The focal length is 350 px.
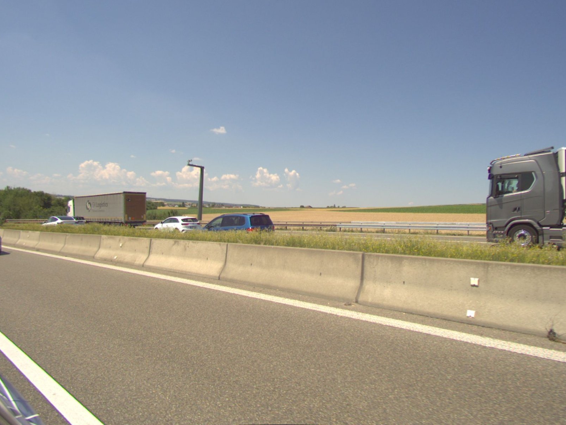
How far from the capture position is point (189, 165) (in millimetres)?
44086

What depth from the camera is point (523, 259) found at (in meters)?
5.24

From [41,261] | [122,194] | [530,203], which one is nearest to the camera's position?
[41,261]

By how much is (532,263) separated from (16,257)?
54.7 feet

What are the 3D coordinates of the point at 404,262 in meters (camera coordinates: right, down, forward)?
(1.84, 0.74, 5.36)

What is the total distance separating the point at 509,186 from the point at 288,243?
11237 millimetres

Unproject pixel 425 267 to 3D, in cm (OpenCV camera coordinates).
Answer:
(208, 78, 518)

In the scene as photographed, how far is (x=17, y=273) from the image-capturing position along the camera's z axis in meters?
9.46

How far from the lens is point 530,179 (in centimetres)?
1435

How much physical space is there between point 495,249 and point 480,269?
2.05m

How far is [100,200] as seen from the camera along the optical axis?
40.9 metres

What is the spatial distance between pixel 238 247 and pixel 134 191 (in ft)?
111

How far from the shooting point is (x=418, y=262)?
208 inches

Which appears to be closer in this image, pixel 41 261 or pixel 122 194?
pixel 41 261

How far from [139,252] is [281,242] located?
4.82 m

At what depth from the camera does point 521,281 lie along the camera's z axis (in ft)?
14.4

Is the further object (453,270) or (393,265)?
(393,265)

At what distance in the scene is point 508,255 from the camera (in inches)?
225

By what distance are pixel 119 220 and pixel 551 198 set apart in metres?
36.9

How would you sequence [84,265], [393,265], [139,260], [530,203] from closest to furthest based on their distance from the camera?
[393,265]
[139,260]
[84,265]
[530,203]

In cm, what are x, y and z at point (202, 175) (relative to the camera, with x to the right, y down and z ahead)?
(-1037, -465, 4545)

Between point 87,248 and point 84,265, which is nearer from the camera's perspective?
point 84,265

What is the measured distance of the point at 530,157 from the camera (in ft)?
46.9
